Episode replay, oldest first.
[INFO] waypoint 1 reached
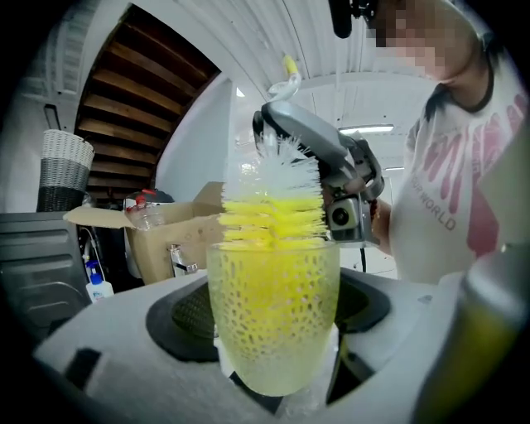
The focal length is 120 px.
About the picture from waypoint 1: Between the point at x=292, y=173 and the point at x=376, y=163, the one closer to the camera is the point at x=292, y=173.
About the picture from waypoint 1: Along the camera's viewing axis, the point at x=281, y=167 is 3 inches out.
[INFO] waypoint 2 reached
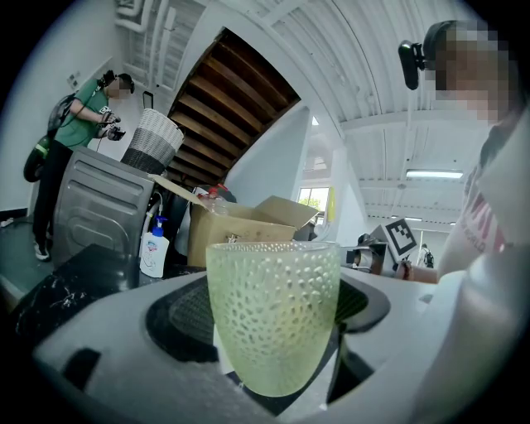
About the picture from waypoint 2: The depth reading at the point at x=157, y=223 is 11 inches.
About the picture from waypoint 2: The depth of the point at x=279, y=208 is 42 inches.
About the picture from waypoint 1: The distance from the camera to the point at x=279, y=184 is 3 inches.
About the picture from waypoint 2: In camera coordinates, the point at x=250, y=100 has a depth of 51 inches.
